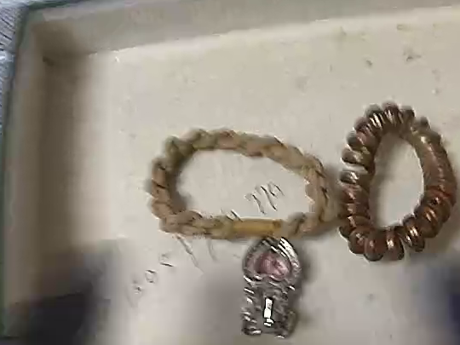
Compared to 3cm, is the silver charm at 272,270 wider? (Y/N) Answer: N.
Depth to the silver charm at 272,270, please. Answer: Somewhere near 15.5cm.
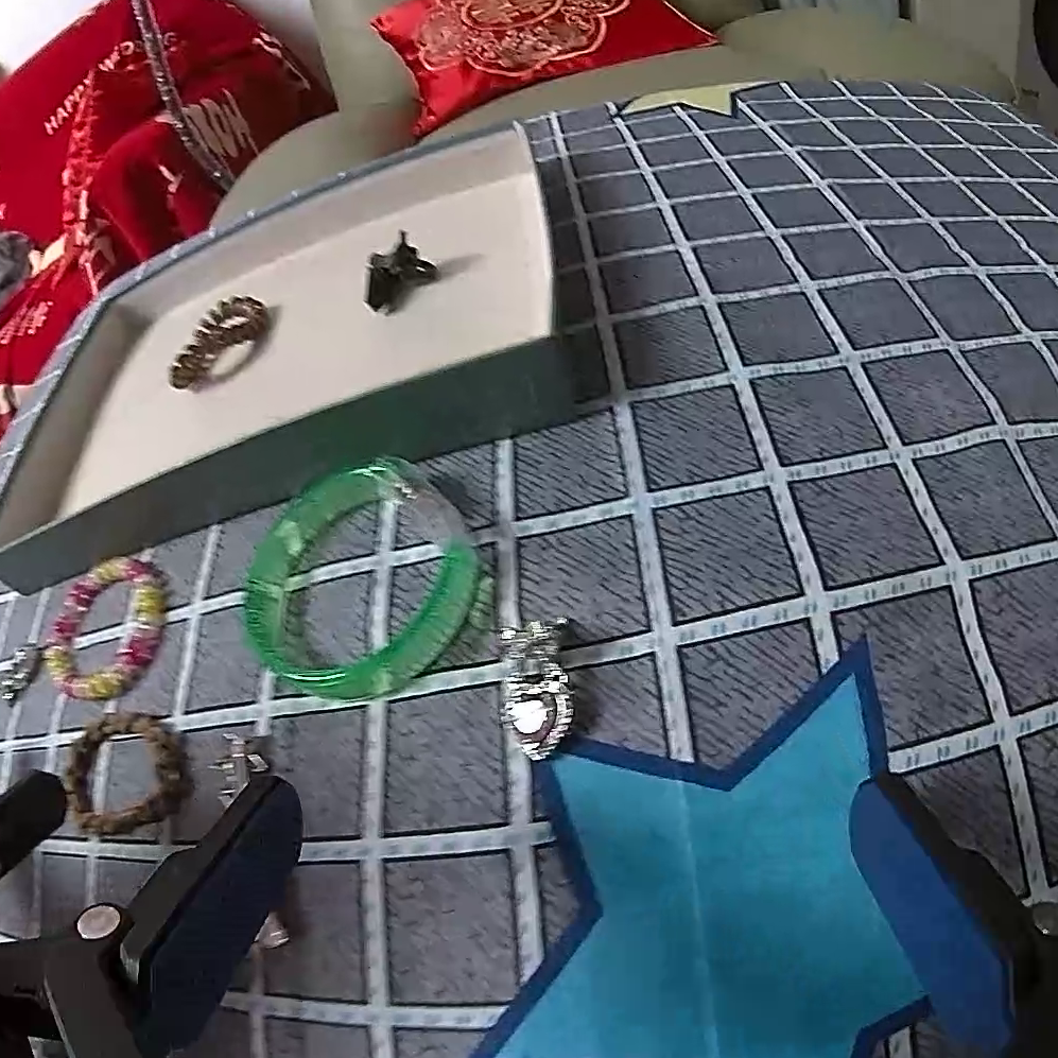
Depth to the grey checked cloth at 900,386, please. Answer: Somewhere near 18.3cm.
